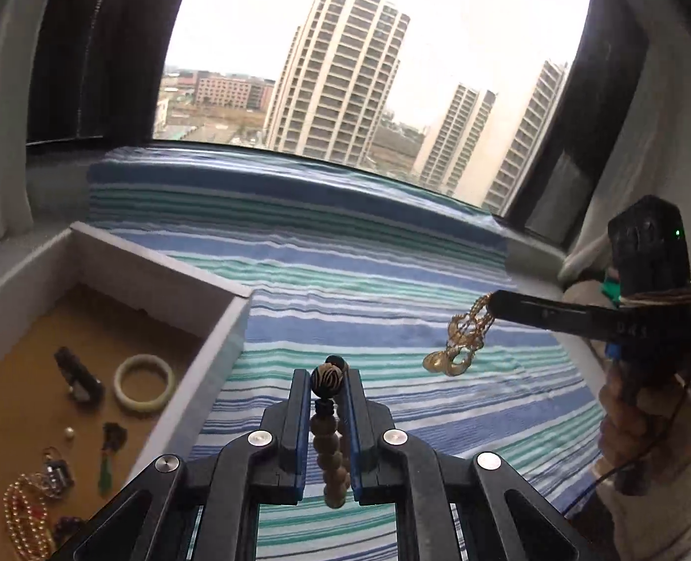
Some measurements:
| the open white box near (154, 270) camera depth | 0.33 m |
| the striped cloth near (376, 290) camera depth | 0.66 m |
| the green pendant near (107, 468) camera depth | 0.20 m |
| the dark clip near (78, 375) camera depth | 0.22 m |
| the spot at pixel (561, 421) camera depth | 0.53 m |
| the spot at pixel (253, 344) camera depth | 0.42 m |
